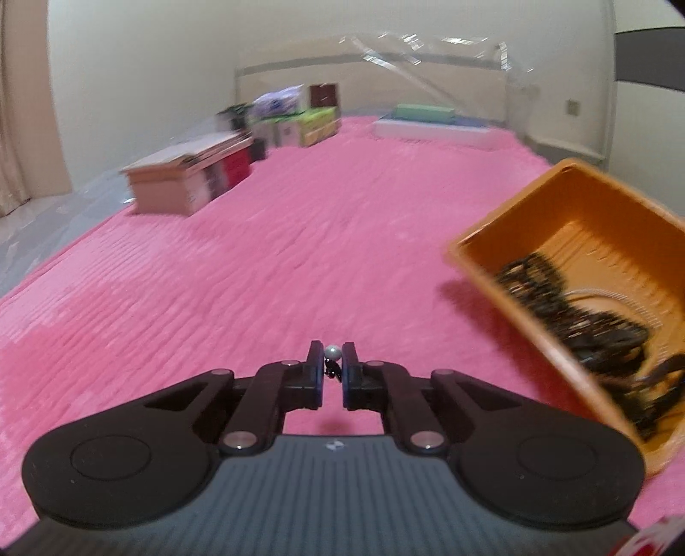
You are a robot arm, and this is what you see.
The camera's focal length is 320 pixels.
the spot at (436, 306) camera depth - 0.28 m
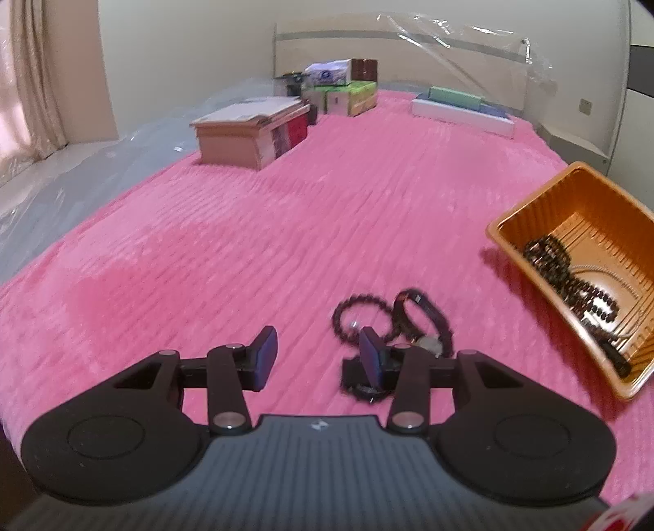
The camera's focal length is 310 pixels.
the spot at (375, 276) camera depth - 0.32 m
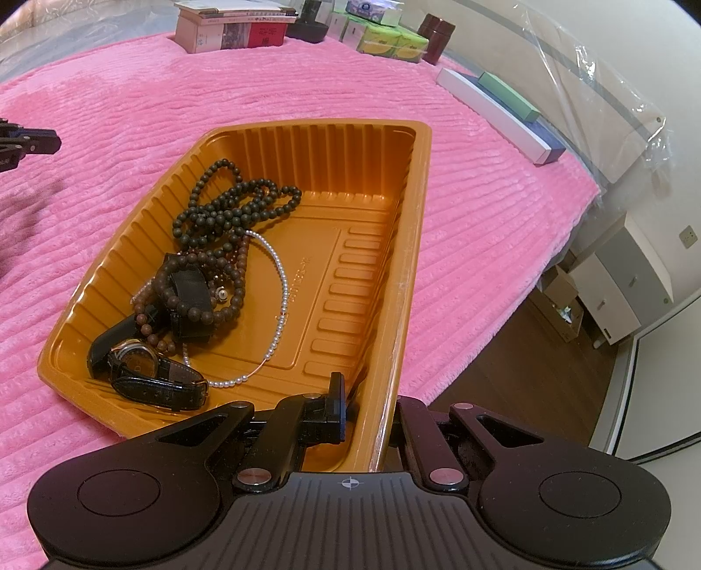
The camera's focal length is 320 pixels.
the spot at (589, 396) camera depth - 1.07 m
